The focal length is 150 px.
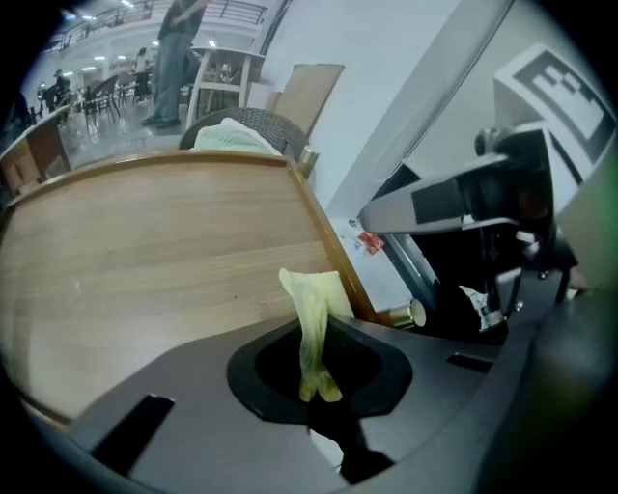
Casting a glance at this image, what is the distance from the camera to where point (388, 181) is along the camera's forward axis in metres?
0.577

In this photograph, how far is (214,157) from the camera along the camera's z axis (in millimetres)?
159

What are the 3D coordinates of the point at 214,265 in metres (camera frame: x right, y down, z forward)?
(-0.080, 0.017, 0.106)

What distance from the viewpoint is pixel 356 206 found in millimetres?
665

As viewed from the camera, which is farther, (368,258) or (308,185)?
(368,258)

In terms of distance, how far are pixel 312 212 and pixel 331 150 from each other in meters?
0.490

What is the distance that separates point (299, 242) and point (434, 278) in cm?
93.9

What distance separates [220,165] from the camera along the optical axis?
165mm

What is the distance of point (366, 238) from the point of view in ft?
2.208

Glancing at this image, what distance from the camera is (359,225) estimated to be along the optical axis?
2.395ft

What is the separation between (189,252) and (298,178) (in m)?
0.157

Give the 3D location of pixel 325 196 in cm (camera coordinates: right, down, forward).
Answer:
(5.6, -19.9, 57.7)

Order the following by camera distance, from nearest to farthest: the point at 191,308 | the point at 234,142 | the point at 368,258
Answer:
the point at 191,308, the point at 234,142, the point at 368,258

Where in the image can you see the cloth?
[314,322]

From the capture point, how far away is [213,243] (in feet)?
0.376

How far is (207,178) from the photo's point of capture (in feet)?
0.477

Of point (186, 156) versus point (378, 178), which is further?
point (378, 178)

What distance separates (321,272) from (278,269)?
42 millimetres
